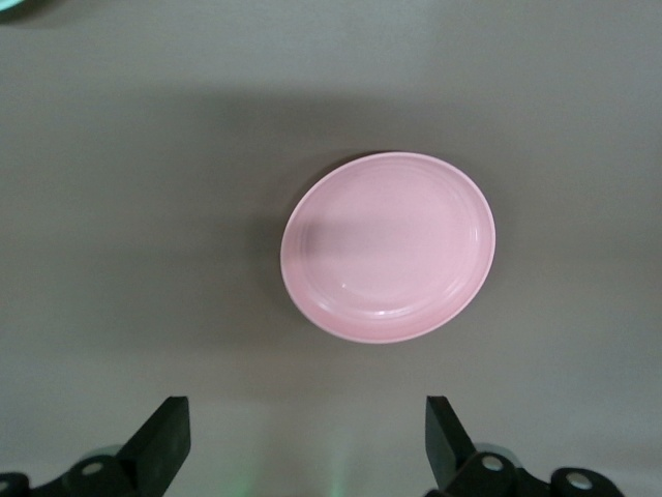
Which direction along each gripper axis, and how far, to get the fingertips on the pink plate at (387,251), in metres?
0.061 meters to the right, 0.044 meters up, 0.231 meters forward
